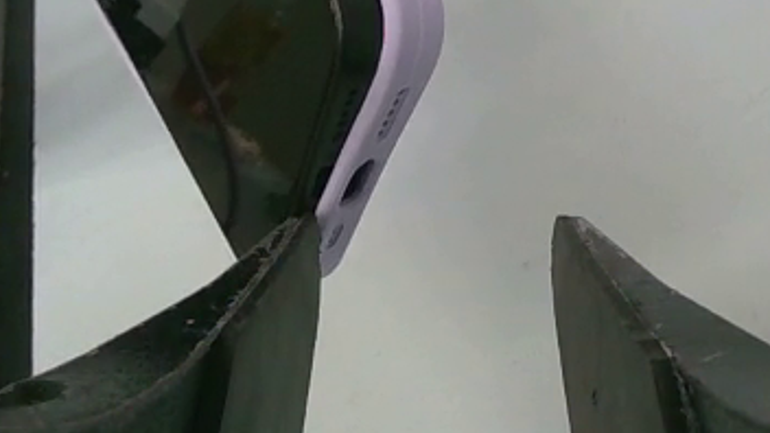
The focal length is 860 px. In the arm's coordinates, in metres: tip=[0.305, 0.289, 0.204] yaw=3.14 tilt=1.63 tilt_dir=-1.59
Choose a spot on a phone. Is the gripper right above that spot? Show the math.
Phone: pixel (224, 22)
Where the gripper would land: (433, 232)
Gap right in the picture ≈ -0.027 m
Gap up in the picture ≈ 0.026 m
Picture right, in the arm's axes = (cos(yaw), sin(yaw)) = (cos(3.14), sin(3.14)) = (-1.000, 0.002)
Picture up, in the arm's axes = (-sin(yaw), cos(yaw)) = (-0.002, -1.000)
Move = gap right · picture right + gap up · picture up = -0.027 · (-1.000, 0.002) + 0.026 · (-0.002, -1.000) = (0.027, -0.026) m
Goal = tip + move = (0.305, 0.289) + (0.027, -0.026) = (0.332, 0.263) m
Length of the move = √(0.027² + (-0.026)²) = 0.037 m
Lined up (within 0.02 m)? 0.037 ≥ 0.02, so no
